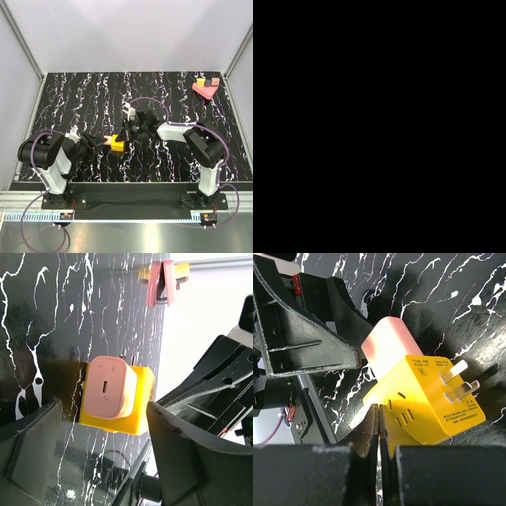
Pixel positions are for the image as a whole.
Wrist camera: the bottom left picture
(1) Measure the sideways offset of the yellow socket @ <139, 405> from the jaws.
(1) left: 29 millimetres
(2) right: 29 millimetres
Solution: 2
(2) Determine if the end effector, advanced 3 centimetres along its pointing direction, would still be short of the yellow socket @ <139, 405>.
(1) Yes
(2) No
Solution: 2
